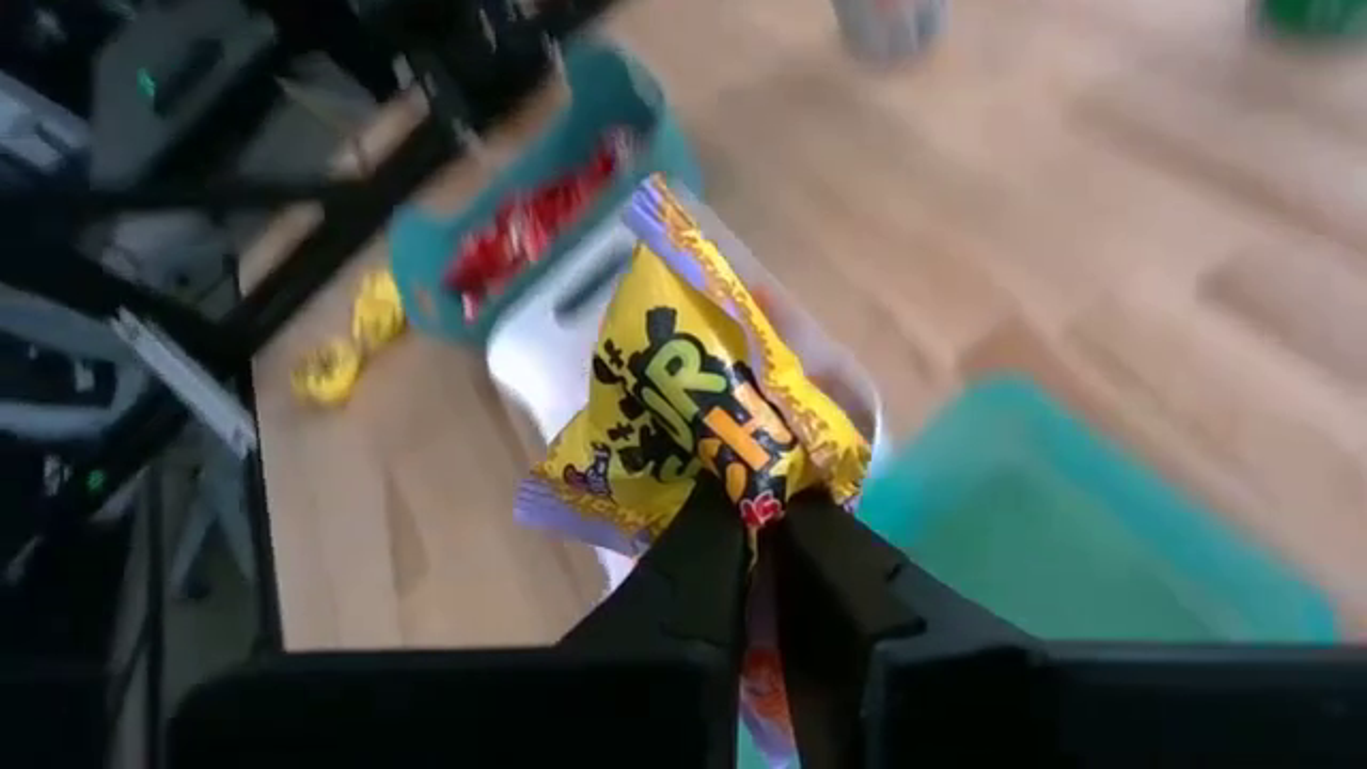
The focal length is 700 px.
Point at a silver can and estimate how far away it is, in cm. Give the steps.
Position in the image: (881, 39)
Endpoints: (842, 30), (938, 30)
Apparent size = 938 - 842 = 96 px
Real size ≈ 5.6 cm
Distance from the camera = focal length · real size / apparent size = 700 · 5.6 / 96 = 40.8 cm
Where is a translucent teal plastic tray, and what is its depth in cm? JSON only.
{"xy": [1013, 500], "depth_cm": 29.2}
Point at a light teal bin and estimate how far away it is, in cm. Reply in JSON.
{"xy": [614, 88], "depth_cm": 47.2}
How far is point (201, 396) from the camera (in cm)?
60.0
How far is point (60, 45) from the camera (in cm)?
274.8
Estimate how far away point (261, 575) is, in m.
0.522
